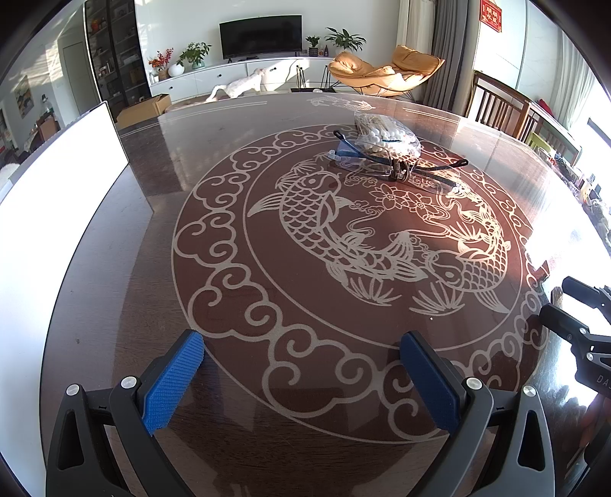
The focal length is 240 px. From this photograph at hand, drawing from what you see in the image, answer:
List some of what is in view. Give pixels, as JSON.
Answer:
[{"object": "white container wall", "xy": [57, 199]}, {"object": "dark glass-topped table", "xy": [160, 268]}]

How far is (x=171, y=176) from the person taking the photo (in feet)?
0.68

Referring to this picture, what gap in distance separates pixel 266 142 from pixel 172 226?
0.14 metres

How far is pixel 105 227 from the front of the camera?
6.65 inches

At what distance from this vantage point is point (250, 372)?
0.347ft

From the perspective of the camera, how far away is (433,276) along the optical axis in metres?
0.14

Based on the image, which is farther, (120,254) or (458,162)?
(458,162)

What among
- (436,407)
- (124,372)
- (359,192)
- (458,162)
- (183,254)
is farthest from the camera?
(458,162)

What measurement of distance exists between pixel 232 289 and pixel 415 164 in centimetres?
20.9

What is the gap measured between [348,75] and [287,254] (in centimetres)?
179.9

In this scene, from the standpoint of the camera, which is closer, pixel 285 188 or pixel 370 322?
pixel 370 322

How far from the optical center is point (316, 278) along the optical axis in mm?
137

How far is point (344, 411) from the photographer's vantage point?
94mm

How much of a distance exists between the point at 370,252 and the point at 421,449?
12.2cm

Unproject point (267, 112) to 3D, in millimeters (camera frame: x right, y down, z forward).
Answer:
(-48, -234, 304)

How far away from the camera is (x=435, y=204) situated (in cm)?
17.8

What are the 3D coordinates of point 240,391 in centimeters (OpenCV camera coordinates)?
(-2.9, 6.1, 10.0)

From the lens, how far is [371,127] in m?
0.21
